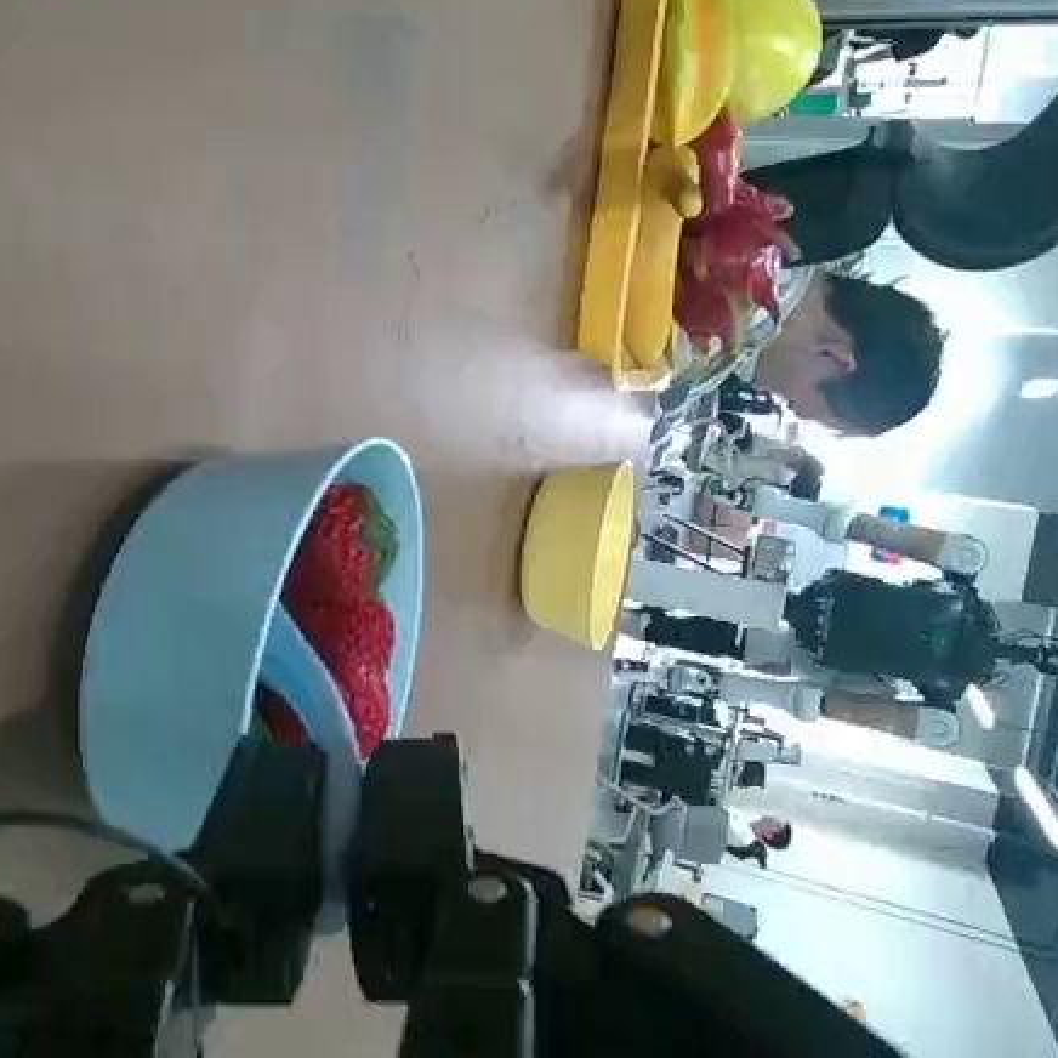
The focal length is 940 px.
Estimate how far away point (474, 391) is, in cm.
43.7
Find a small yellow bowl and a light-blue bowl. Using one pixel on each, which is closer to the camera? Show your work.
Small yellow bowl: at (576, 549), depth ≈ 52.9 cm
Light-blue bowl: at (188, 607), depth ≈ 18.5 cm
Depths: 18.5 < 52.9
Answer: light-blue bowl
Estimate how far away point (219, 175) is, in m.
0.234
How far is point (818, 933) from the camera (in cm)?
627.8
